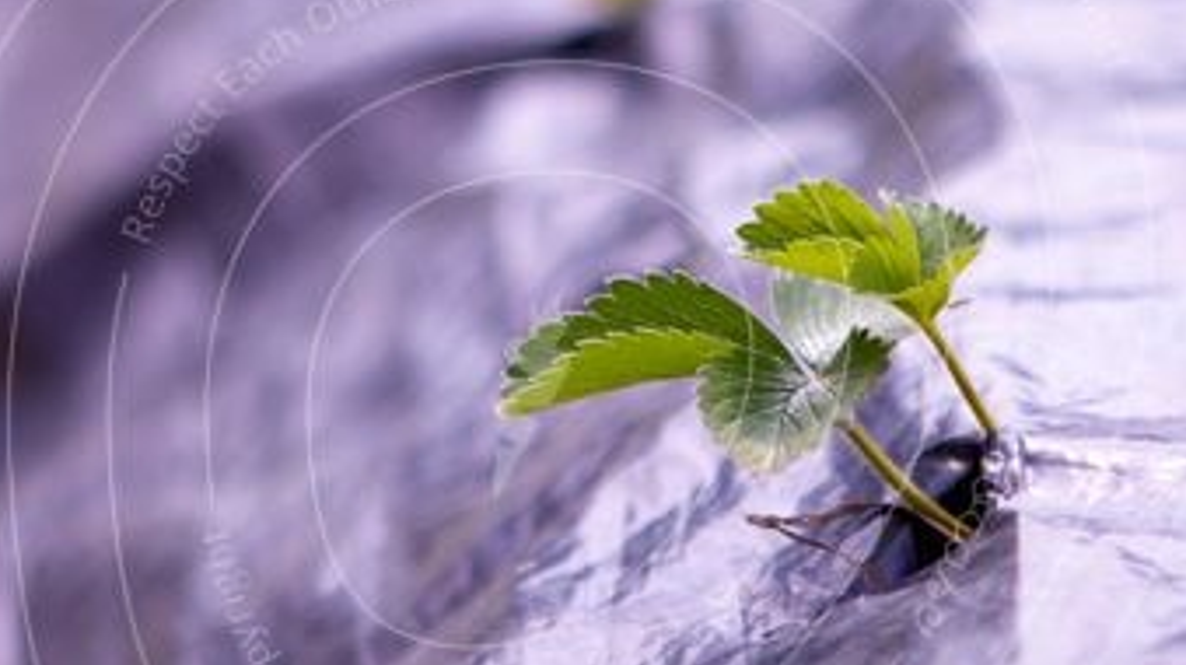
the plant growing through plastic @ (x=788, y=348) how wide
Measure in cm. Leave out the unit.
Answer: 8.5
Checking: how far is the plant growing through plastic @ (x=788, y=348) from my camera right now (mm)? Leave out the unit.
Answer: 650
